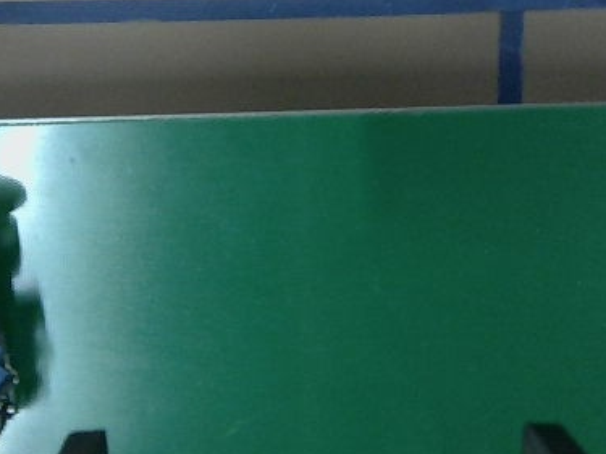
Along the viewing direction, how far away is the spot at pixel 299,29? Report lengths in metres. Tell me briefly.
=> Around 0.315 m.
What's the distance from my viewpoint to the spot at pixel 511,323? Report lengths in metres. Tell me briefly.
=> 0.265 m.
Tell me the distance from the viewpoint to the spot at pixel 538,144. Report lengths in metres. Tell me briefly.
=> It's roughly 0.254 m from the lens.
Estimate the real-world distance between the spot at pixel 597,31 and the spot at pixel 299,29. Report lengths in metres. Tell me briefly.
=> That's roughly 0.123 m.
Give me the range from the camera to the spot at pixel 306,251. Report lengths in metres. Tell me briefly.
=> 0.262 m, roughly.
Give the depth of the spot at pixel 417,207 relative to the camera. Report lengths in metres. Tell me briefly.
=> It's 0.259 m away.
